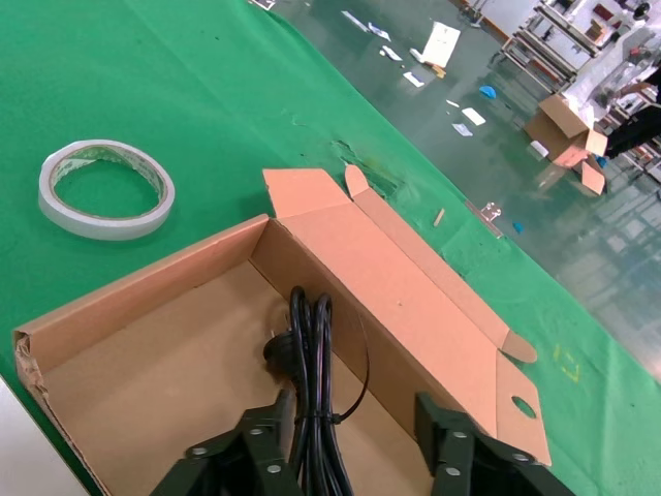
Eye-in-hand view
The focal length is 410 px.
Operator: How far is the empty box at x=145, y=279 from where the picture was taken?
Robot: approx. 9.1 inches
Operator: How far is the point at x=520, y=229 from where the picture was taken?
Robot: approx. 105.8 inches
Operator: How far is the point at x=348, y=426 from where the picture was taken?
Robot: approx. 11.5 inches
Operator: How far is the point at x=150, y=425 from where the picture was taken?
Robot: approx. 9.0 inches
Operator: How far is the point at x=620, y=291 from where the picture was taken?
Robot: approx. 117.3 inches
